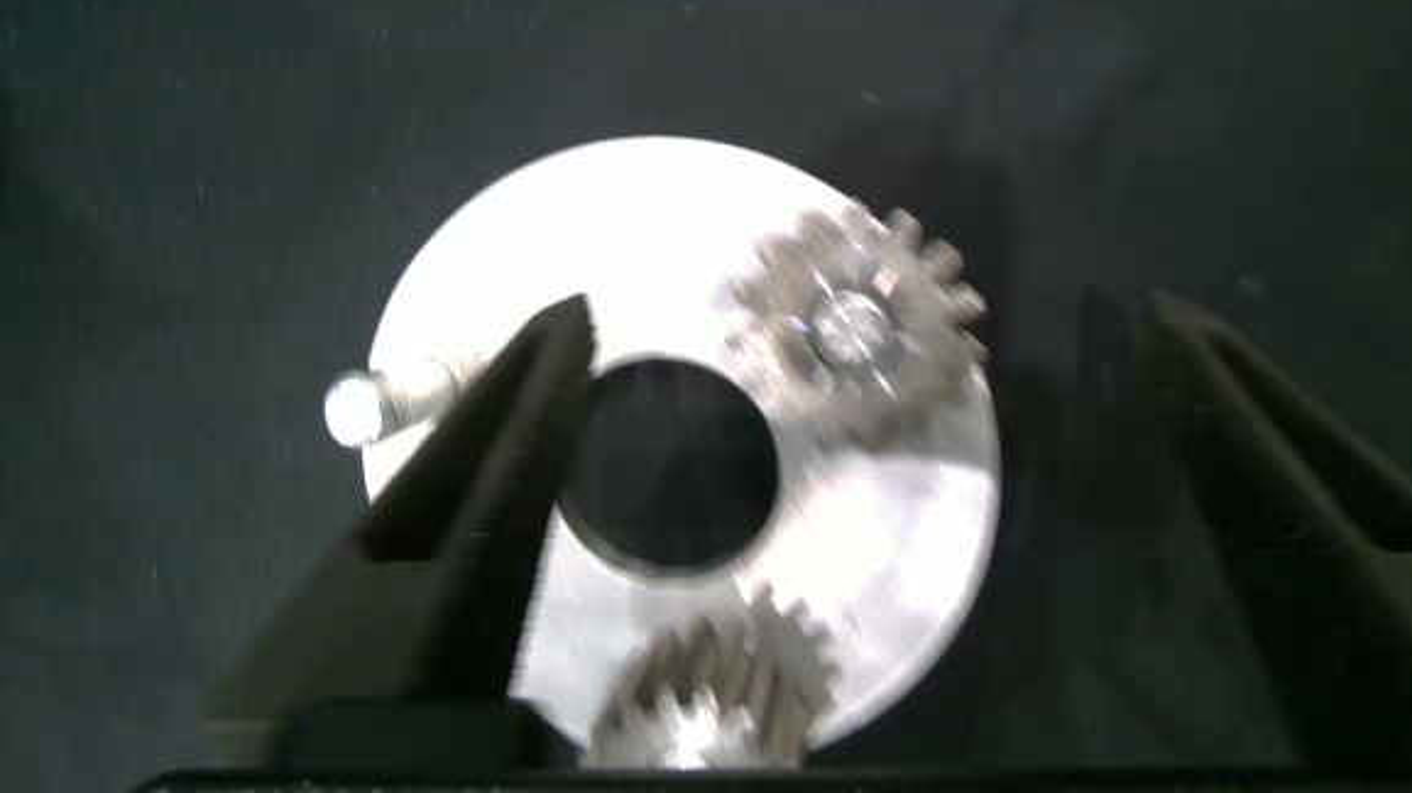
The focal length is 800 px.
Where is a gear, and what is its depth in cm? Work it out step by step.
Pixel: (857, 351)
Endpoints: (771, 237), (935, 402)
Span in the image = √((935 - 771)² + (402 - 237)²) = 233 px
True span ≈ 4.0 cm
Depth = focal length · true span / span in the image = 800 · 4.0 / 233 = 13.7 cm
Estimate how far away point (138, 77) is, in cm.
17.4
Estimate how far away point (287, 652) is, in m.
0.070
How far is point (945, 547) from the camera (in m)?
0.164
